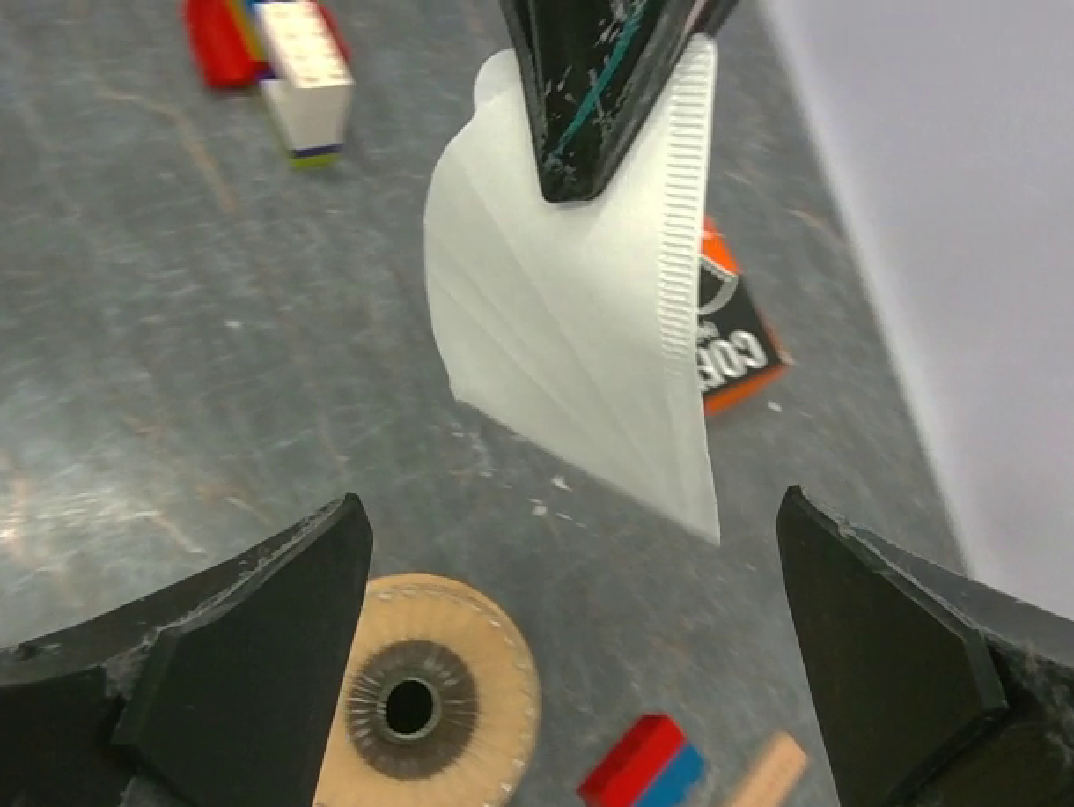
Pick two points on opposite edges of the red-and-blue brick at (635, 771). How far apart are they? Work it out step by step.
True size ≈ 4.7 cm
Edges: (611, 751), (675, 806)
Size in pixels = √((675 − 611)² + (806 − 751)²) = 84 px
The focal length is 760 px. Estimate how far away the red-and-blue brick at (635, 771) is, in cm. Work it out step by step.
Depth = focal length × true size ÷ size in pixels = 760 × 4.7 ÷ 84 = 42.5 cm
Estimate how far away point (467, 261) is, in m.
0.184
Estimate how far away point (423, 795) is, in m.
0.330
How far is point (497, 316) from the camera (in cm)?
18.4
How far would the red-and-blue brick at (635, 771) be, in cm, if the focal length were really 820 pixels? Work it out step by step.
Depth = focal length × true size ÷ size in pixels = 820 × 4.7 ÷ 84 = 45.9 cm
